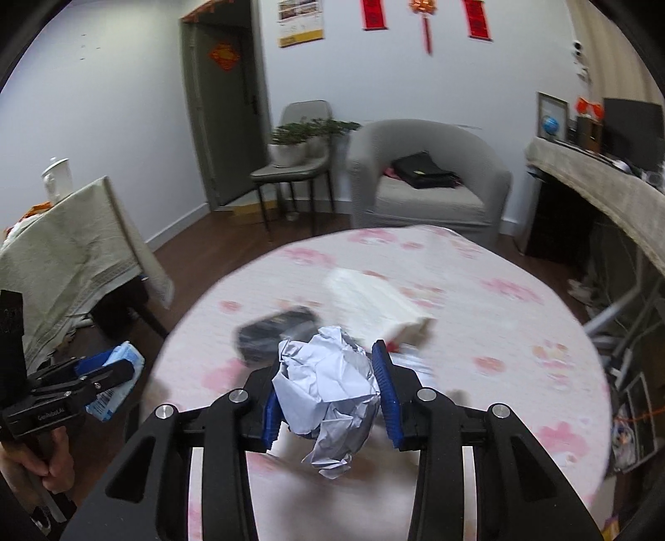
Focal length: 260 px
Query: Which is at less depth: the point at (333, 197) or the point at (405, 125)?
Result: the point at (405, 125)
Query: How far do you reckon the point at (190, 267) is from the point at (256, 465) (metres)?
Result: ~1.53 m
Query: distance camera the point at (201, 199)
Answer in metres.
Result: ~2.13 m
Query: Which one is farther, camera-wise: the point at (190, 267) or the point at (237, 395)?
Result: the point at (190, 267)
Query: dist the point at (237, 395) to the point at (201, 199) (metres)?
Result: ~2.52 m
